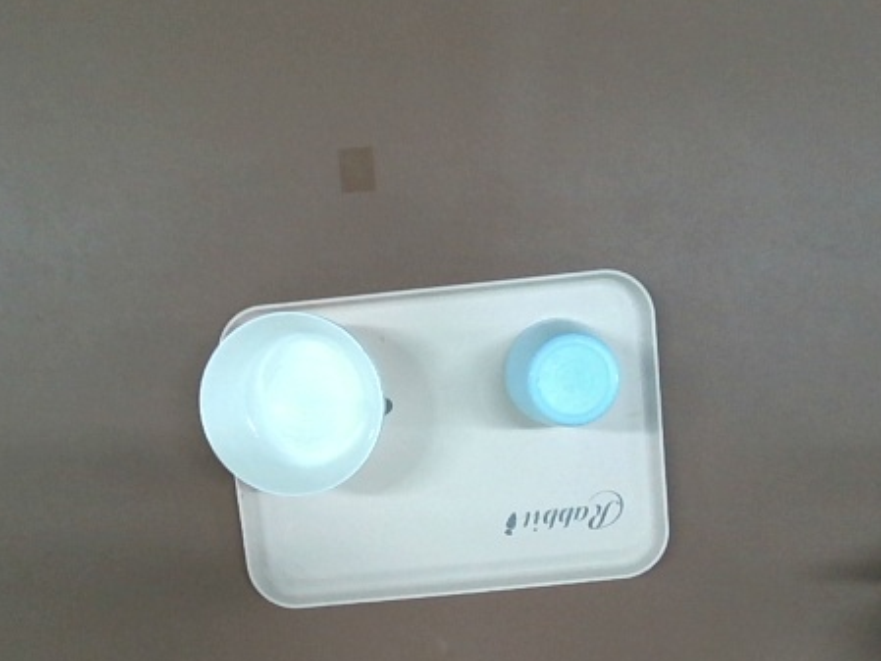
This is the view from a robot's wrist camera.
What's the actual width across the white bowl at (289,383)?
It's about 0.117 m across.

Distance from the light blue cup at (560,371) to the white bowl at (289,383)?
It's about 0.190 m.

